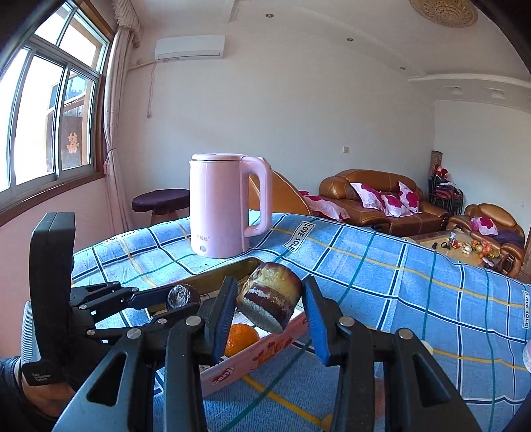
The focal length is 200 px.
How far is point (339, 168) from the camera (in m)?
2.598
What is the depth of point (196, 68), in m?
1.687
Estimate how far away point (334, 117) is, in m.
2.332
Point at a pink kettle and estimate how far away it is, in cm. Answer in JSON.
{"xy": [220, 230], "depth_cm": 41.0}
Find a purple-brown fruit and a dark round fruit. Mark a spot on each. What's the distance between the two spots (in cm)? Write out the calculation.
Purple-brown fruit: pixel (268, 299), depth ≈ 9.7 cm
Dark round fruit: pixel (183, 294), depth ≈ 18.4 cm
Gap in the image plane ≈ 9.0 cm
Depth gap = 18.4 - 9.7 = 8.7 cm
Straight-line distance = √(gap in the image plane² + depth gap²) = √(9.0² + 8.7²) = 12.5 cm
